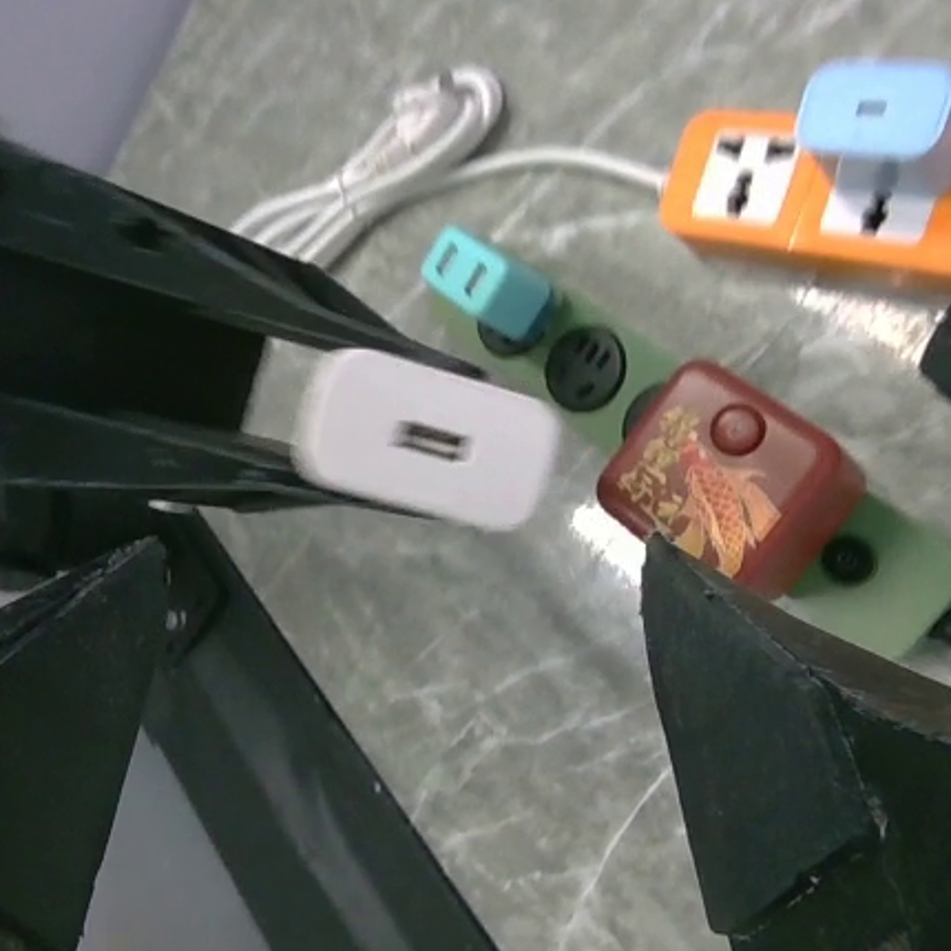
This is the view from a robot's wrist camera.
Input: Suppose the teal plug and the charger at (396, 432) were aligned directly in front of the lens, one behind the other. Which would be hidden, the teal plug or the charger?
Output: The teal plug
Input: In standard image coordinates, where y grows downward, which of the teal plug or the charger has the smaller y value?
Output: The teal plug
